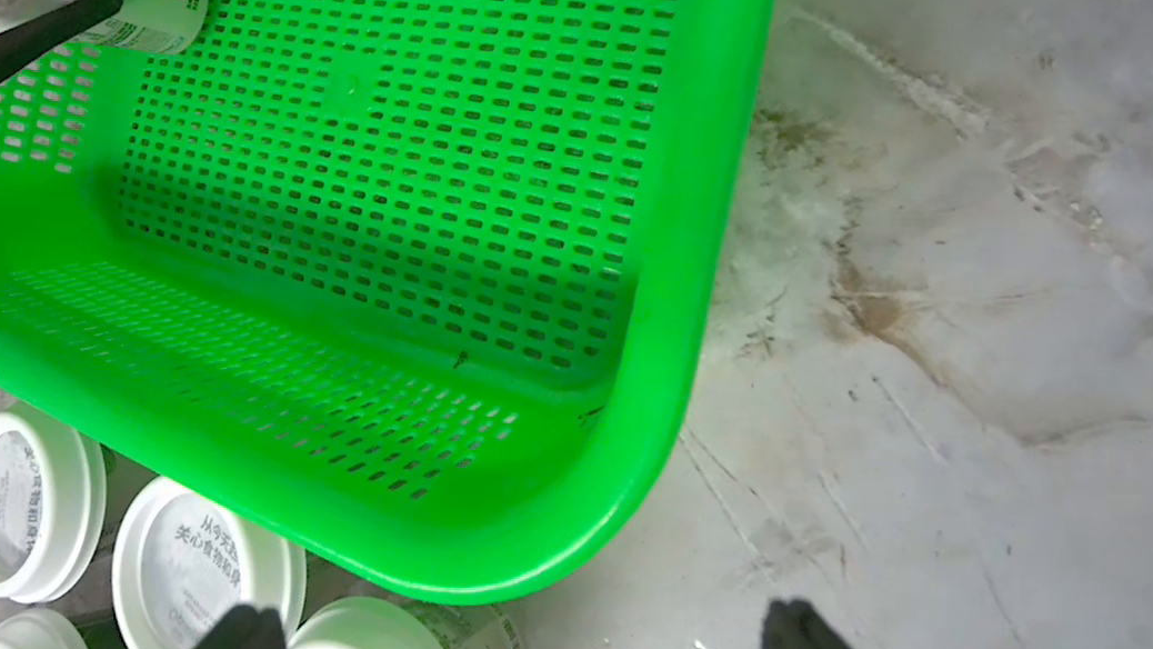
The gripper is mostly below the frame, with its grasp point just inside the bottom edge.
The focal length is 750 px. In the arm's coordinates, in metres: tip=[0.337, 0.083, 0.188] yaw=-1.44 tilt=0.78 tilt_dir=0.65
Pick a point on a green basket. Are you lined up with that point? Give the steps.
Green basket: pixel (333, 253)
Going straight down, the gripper lands at: (752, 477)
Gap right in the picture ≈ -0.169 m
Gap up in the picture ≈ 0.077 m
Picture right, in the arm's axes = (cos(yaw), sin(yaw)) = (cos(-1.44), sin(-1.44)) = (0.130, -0.991)
Picture up, in the arm's axes = (-sin(yaw), cos(yaw)) = (0.991, 0.130)
Move = gap right · picture right + gap up · picture up = -0.169 · (0.130, -0.991) + 0.077 · (0.991, 0.130) = (0.054, 0.177) m
Target = tip + move = (0.337, 0.083) + (0.054, 0.177) = (0.391, 0.260) m
Distance to move = √(0.054² + 0.177²) = 0.185 m
Lined up (within 0.02 m)? 0.185 ≥ 0.02, so no
